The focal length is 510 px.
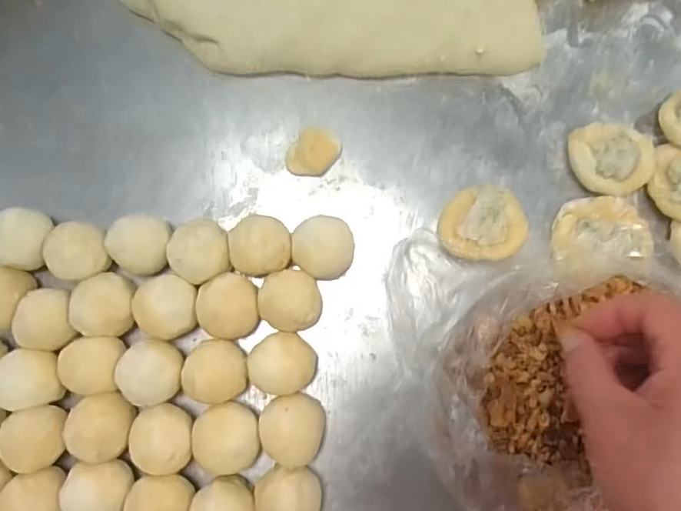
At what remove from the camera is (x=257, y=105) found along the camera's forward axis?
391 millimetres

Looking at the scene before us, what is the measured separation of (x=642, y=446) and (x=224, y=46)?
0.354m

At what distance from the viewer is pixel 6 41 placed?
40.0cm

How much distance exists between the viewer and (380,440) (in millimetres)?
361

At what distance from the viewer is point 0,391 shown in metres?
0.338

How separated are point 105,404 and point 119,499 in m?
0.061

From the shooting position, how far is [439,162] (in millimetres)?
387

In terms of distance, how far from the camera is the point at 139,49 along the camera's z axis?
397 mm

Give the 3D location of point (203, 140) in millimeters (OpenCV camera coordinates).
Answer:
(-105, -88, 393)

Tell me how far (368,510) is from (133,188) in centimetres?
28.9

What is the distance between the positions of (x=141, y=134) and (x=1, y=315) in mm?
160

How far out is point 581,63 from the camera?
0.396 meters

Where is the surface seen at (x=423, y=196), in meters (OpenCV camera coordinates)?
(0.062, -0.044, 0.383)

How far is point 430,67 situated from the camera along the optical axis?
0.382 m

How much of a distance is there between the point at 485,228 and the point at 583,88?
14.4cm

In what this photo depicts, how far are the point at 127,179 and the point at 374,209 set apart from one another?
188 millimetres

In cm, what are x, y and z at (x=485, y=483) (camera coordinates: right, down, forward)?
(9.0, 14.2, 32.1)

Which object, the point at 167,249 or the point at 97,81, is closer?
the point at 167,249

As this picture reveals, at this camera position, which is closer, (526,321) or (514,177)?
(526,321)

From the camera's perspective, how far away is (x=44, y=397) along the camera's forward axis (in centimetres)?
34.6

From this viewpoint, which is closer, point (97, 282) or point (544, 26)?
point (97, 282)
